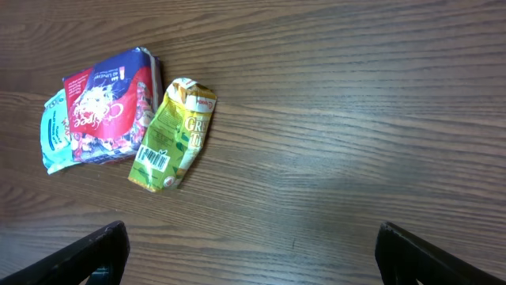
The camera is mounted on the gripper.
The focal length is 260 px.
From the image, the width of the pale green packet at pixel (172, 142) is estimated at 6.4 cm.
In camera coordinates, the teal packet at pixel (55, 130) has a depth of 36.2 cm.
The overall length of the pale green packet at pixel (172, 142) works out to 13.1 cm.
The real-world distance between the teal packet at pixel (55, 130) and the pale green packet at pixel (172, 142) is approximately 19.8 cm.
